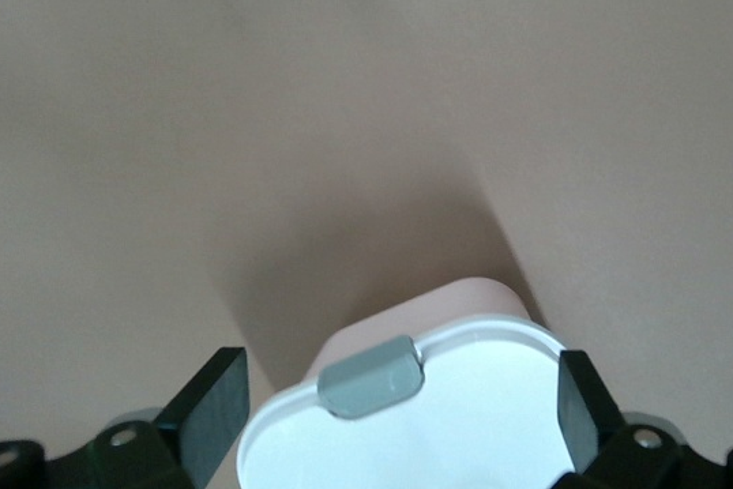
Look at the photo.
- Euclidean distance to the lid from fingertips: 189 mm.
